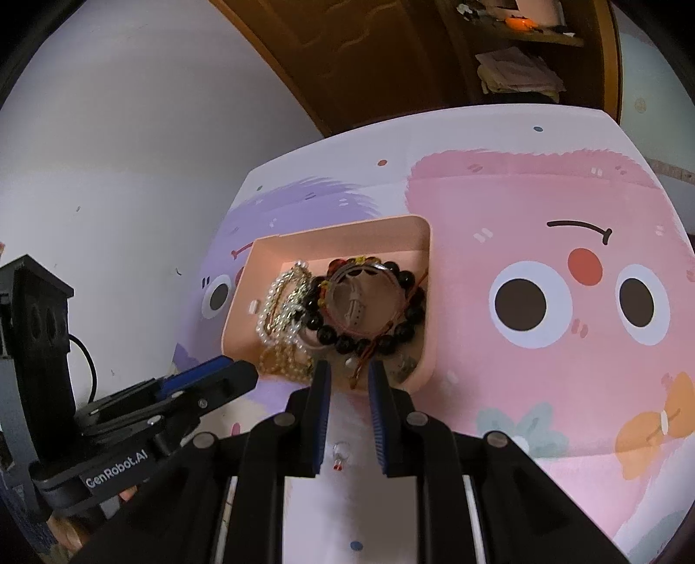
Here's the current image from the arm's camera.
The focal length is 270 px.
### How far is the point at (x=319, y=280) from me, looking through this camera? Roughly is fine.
The camera sees the point at (x=319, y=280) at a depth of 8 inches.

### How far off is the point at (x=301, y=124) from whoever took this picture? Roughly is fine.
The distance between the lens and the point at (x=301, y=124) is 47 inches.

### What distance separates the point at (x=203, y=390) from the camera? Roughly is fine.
The point at (x=203, y=390) sits 5 inches from the camera.

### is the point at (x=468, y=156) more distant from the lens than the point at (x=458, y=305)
yes

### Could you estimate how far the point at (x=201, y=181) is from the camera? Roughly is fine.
The point at (x=201, y=181) appears at a camera distance of 30 inches.

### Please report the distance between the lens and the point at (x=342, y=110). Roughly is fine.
The point at (x=342, y=110) is at a depth of 47 inches.

